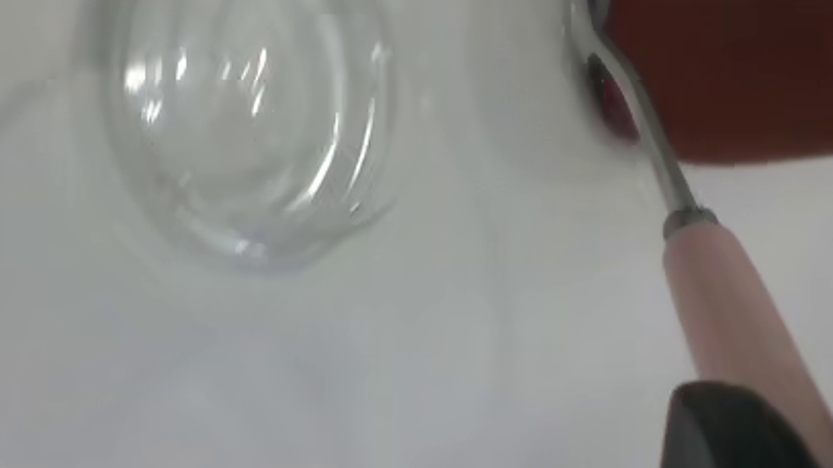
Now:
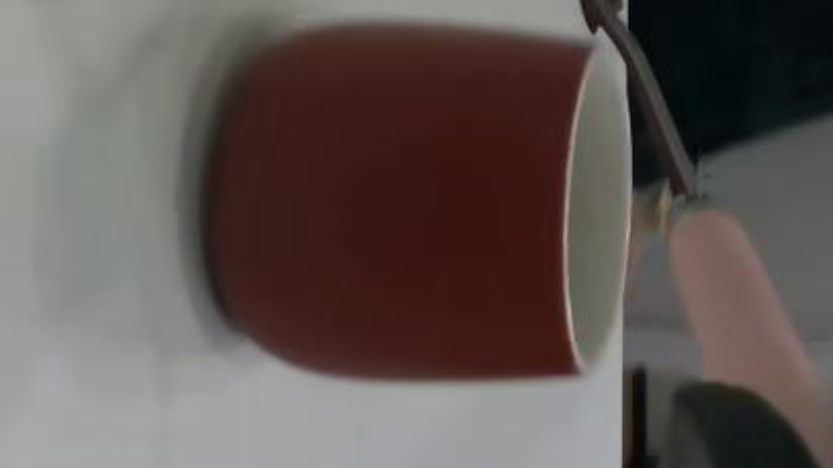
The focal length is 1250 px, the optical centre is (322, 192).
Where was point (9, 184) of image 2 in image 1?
[444, 29]
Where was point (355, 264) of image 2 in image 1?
[692, 64]
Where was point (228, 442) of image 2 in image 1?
[617, 213]
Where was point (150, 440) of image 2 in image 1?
[556, 205]
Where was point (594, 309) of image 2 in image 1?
out of view
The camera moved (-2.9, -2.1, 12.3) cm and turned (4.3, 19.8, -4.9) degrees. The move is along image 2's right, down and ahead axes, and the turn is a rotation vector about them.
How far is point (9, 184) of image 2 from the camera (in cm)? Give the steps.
In image 1: (444, 29)
Lens distortion: small
With the camera's turn undone = (444, 29) rotated by (-4.3, -19.8, 4.9) degrees = (16, 114)
Disparity in y = 114 - 184 = -70 px
Pixels from centre = 114 - 192 = -78 px
Depth = (focal length * move down - pixels from centre * move ahead) / disparity = (1250 * (-2.1) - (-78) * 12.3) / (-70) = (-2625 - (-959.4)) / (-70) = -1665.6 / (-70) = 23.8 cm
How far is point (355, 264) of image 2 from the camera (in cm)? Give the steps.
In image 1: (692, 64)
Lens distortion: small
With the camera's turn undone = (692, 64) rotated by (-4.3, -19.8, 4.9) degrees = (255, 175)
Disparity in x = 255 - 355 = -100 px
Pixels from centre = 255 - 322 = -67 px
Depth = (focal length * move right - pixels from centre * move ahead) / disparity = (1250 * (-2.9) - (-67) * 12.3) / (-100) = (-3625 - (-824.1)) / (-100) = -2800.9 / (-100) = 28.0 cm
